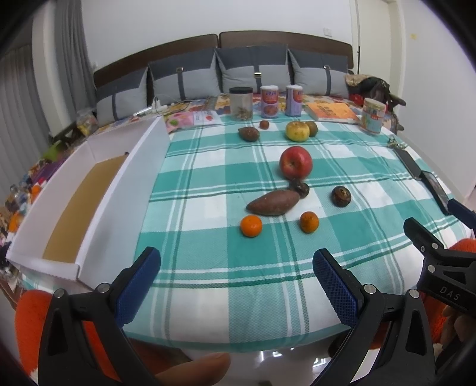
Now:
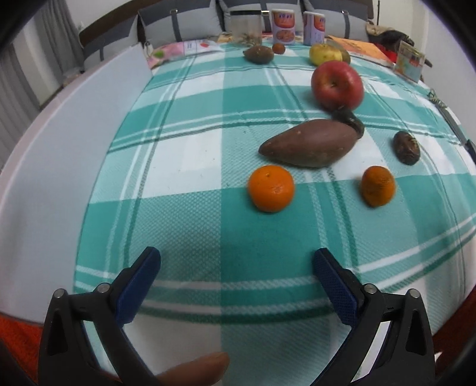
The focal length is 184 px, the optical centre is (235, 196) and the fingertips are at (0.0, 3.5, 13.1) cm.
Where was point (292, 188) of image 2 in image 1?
[261, 226]
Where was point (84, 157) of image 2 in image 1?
[138, 203]
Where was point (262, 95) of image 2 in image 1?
[249, 170]
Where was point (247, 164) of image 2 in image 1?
[240, 214]
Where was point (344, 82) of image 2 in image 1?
[297, 162]
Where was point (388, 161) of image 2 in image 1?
[324, 207]
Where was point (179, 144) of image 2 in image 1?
[201, 202]
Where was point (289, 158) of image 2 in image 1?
[261, 211]
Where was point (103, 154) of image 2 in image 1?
[146, 202]
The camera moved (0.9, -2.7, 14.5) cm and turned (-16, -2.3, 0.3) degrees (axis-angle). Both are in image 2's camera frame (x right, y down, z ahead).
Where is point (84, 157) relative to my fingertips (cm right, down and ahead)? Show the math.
Same point in image 1: (138, 203)
Lens distortion: too large to triangulate
Depth ≈ 15.5 cm
Right of the camera ≈ -17.4 cm
Down from the camera ≈ -4.5 cm
From the fingertips = (right, down, depth) - fingertips = (-17.4, -4.5, 15.5) - (0.0, 3.5, 13.1) = (-17.4, -8.0, 2.4) cm
Between the fingers? no
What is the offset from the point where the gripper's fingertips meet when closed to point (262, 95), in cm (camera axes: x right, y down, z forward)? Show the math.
Same point in image 1: (249, 170)
Lens distortion: too large to triangulate
Depth ≈ 21.5 cm
Right of the camera ≈ 3.5 cm
Down from the camera ≈ -13.4 cm
From the fingertips = (right, down, depth) - fingertips = (3.5, -13.4, 21.5) - (0.0, 3.5, 13.1) = (3.5, -16.9, 8.4) cm
Between the fingers? no
